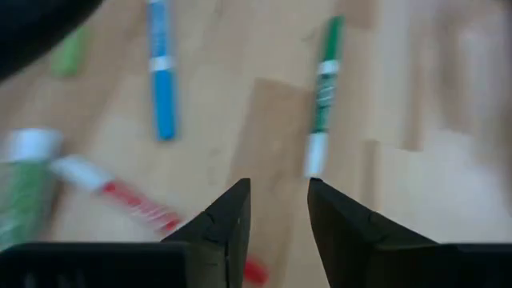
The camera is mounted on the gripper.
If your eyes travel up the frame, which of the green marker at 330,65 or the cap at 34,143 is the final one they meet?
The green marker.
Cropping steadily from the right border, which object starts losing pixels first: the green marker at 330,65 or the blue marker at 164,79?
The green marker.
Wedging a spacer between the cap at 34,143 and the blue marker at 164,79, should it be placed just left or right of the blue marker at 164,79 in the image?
Left.
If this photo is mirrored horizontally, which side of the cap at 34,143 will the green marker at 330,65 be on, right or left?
Left.
